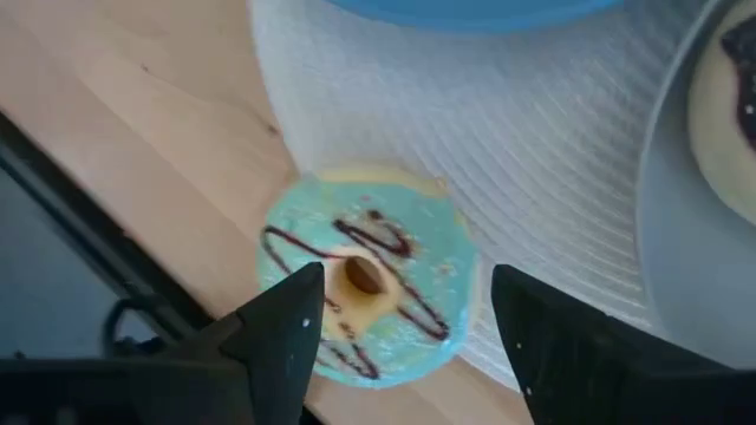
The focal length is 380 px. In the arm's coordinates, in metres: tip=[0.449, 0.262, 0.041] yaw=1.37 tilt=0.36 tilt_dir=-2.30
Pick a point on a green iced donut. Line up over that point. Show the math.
Green iced donut: pixel (367, 289)
Going straight down, the gripper lands at: (419, 274)
Error right in the image: about -0.019 m
Error up in the image: about -0.009 m
Image right, in the arm's axes = (cos(yaw), sin(yaw)) = (cos(1.37), sin(1.37)) = (0.199, 0.980)
Image up, in the arm's axes = (-sin(yaw), cos(yaw)) = (-0.980, 0.199)
Move = error right * image right + error up * image up = -0.019 * (0.199, 0.980) + (-0.009) * (-0.980, 0.199) = (0.005, -0.020) m
New position = tip + move = (0.449, 0.262) + (0.005, -0.020) = (0.454, 0.242) m
Length of the move = sqrt(0.005^2 + (-0.020)^2) = 0.021 m
Lined up already (within 0.02 m)? 0.021 >= 0.02, so no
